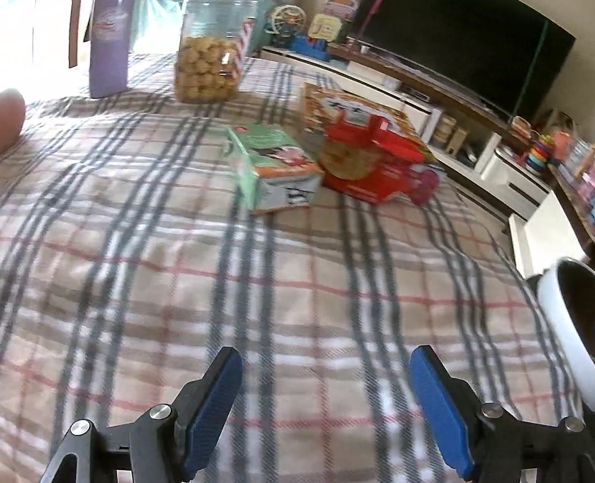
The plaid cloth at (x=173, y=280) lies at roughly 15.7 centimeters from the camera.
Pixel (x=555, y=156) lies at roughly 112.2 centimeters from the camera.
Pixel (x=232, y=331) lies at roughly 14.5 centimeters from the camera.
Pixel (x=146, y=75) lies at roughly 40.9 centimeters from the camera.
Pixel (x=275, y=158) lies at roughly 21.0 centimeters from the camera.
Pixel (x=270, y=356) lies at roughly 14.0 centimeters from the camera.
